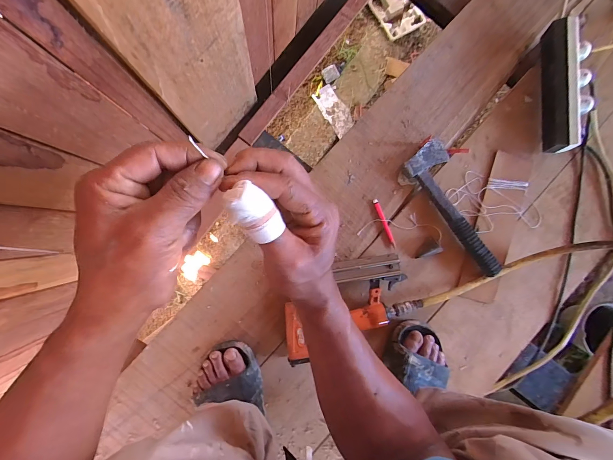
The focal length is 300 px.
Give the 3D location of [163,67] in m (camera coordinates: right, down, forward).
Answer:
(-0.144, -0.164, 0.305)

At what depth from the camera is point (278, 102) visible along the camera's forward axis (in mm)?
586

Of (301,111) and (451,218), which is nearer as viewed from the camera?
(451,218)

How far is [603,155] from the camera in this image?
627mm

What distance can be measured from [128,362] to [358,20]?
5.536ft

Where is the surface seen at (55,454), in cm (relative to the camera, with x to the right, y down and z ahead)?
(-17.3, 15.4, 20.7)

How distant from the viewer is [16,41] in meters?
0.20

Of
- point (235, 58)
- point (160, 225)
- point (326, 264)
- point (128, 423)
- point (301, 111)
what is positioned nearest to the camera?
point (160, 225)

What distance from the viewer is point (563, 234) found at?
0.63m

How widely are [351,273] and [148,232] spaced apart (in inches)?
16.94

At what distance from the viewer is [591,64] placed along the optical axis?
64.8 centimetres

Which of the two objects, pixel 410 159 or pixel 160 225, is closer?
pixel 160 225

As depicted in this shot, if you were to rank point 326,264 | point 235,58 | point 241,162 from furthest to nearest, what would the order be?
point 235,58 > point 326,264 > point 241,162

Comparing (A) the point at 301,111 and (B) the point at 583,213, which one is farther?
(A) the point at 301,111

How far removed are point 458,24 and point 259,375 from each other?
2.601 feet

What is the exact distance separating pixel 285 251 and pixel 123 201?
111 mm

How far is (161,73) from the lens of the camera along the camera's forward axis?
310 millimetres

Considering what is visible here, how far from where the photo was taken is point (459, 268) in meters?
0.61

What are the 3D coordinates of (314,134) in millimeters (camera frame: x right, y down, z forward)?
(38, -460, 1464)

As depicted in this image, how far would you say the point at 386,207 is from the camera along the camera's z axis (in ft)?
2.00

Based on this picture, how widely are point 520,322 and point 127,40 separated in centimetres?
79.2

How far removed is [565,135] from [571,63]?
0.13 m

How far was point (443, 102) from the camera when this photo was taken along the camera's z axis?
2.024 ft
